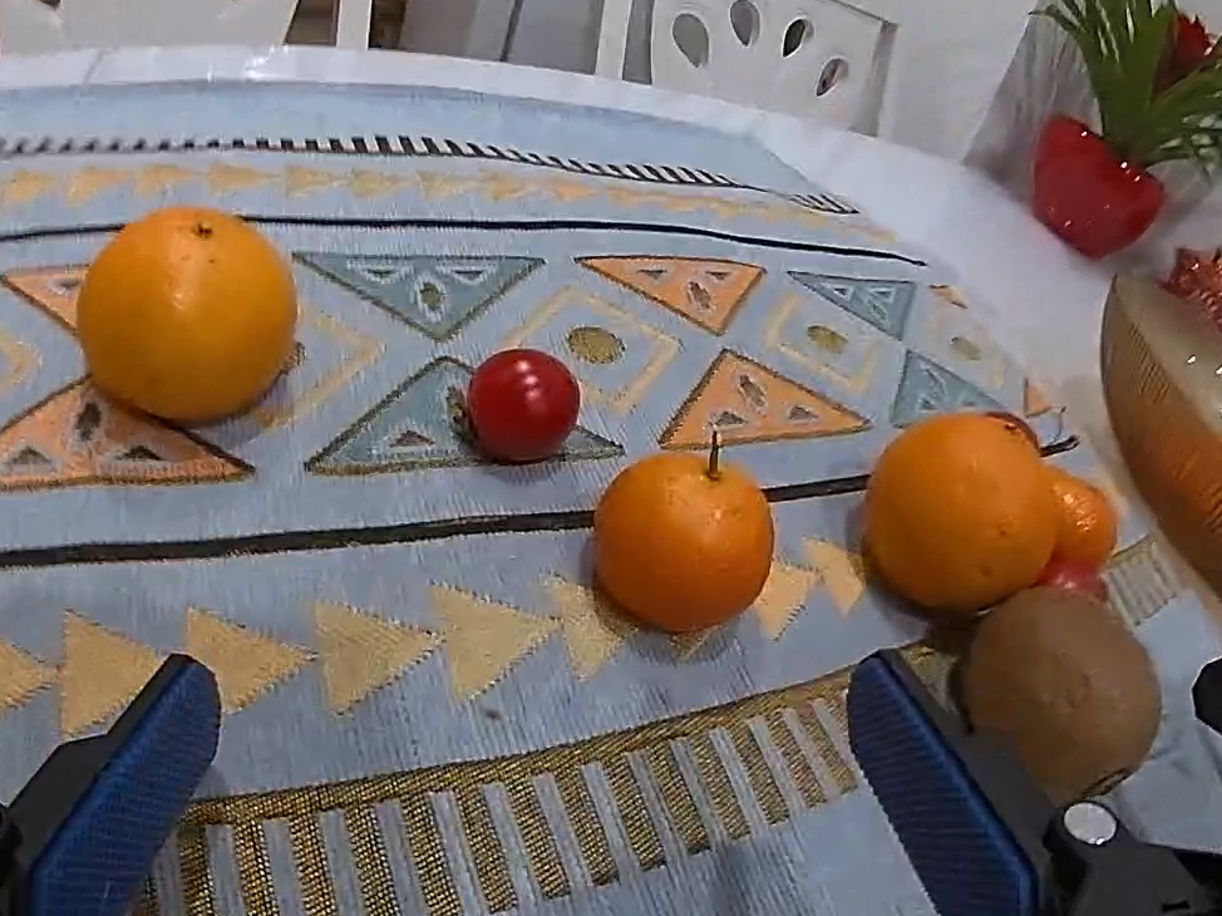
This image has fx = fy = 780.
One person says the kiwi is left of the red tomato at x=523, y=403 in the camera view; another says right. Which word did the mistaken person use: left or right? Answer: left
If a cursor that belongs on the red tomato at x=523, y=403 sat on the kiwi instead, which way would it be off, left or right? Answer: right
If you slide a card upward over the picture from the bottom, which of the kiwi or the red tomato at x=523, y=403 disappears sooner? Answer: the kiwi
